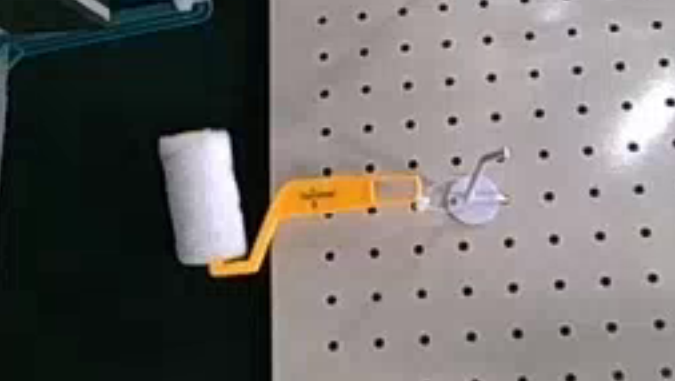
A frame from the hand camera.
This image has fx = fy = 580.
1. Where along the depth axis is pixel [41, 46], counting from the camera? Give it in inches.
13 in.
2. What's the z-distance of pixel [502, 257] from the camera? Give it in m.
0.36 m.
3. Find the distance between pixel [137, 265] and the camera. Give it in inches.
16 in.
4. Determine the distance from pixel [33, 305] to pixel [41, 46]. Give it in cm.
19 cm.
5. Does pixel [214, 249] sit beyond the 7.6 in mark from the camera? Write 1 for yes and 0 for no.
1
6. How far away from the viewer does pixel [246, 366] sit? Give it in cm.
38 cm.
